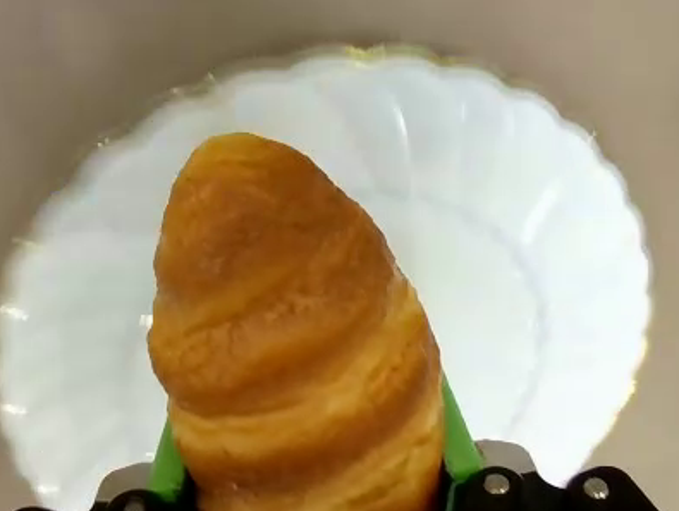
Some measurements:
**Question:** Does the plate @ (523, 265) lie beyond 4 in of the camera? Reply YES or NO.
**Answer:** YES

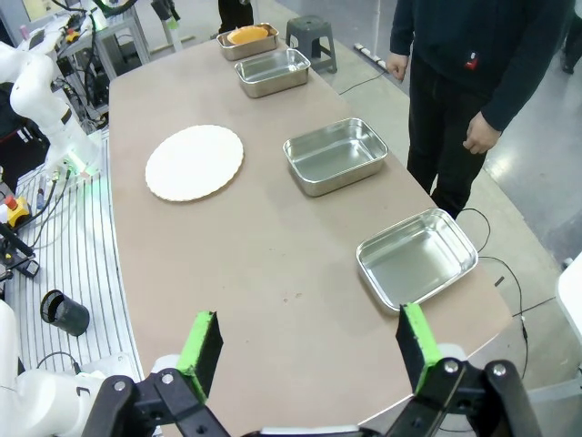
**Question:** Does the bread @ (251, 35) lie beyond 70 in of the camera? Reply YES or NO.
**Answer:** NO

